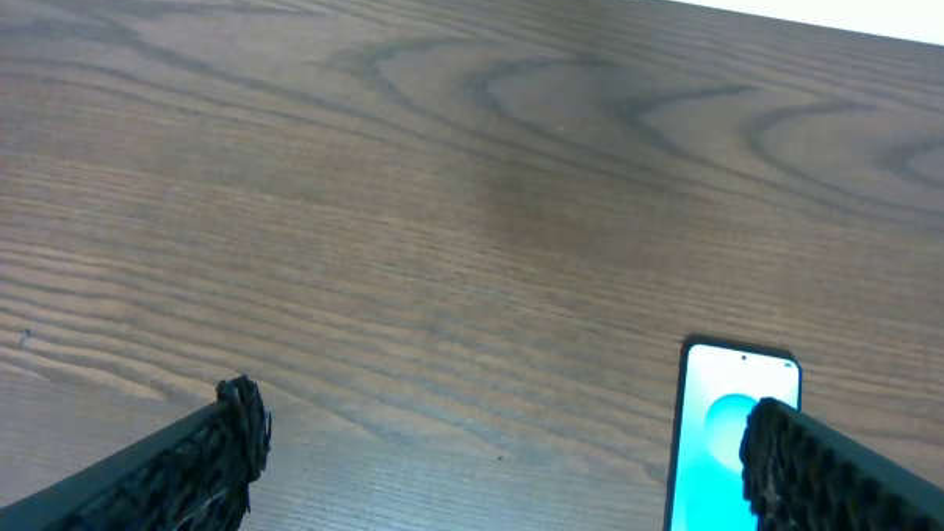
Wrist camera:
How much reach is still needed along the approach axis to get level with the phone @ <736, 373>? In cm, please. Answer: 18.3 cm from the fingertips.
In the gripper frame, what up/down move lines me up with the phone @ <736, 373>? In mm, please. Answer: Move the gripper 140 mm down.
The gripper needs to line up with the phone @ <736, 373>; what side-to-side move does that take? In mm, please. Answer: It's 147 mm to the right.
